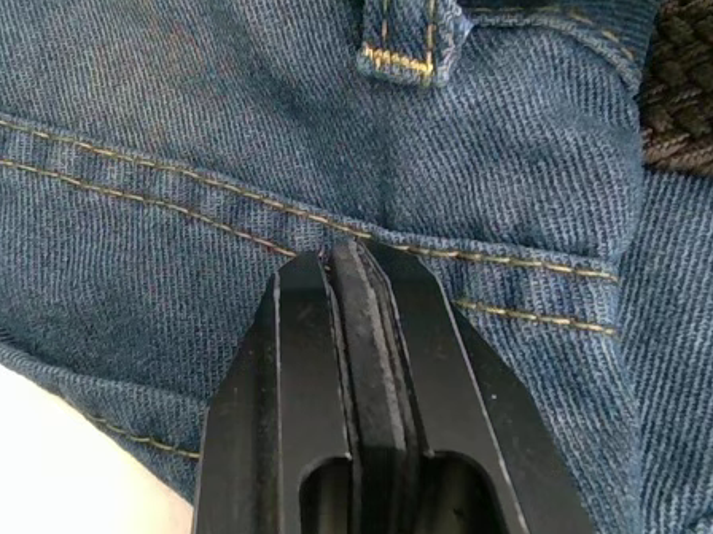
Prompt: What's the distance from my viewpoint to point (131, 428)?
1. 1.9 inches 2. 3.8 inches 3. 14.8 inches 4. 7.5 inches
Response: 2

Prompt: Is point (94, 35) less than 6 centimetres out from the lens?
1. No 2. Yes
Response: 1

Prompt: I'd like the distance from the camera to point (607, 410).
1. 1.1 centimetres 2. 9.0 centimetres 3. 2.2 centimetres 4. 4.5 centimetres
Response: 2

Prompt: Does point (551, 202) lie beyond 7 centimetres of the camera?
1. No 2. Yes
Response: 2

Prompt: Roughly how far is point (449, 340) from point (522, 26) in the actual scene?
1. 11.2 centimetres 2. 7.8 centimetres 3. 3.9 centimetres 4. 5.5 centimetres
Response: 4

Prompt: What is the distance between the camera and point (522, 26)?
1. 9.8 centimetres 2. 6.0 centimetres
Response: 1

